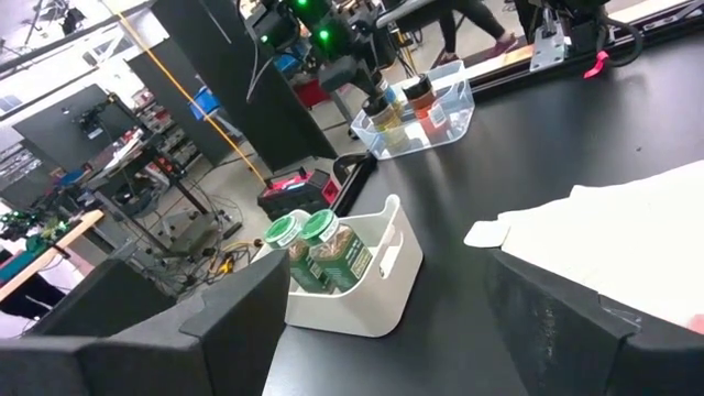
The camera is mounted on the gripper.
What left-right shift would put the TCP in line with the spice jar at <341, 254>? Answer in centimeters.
left 2.5 cm
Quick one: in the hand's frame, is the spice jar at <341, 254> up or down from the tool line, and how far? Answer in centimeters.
down 12.6 cm
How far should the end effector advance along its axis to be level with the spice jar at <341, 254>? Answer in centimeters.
23.8 cm
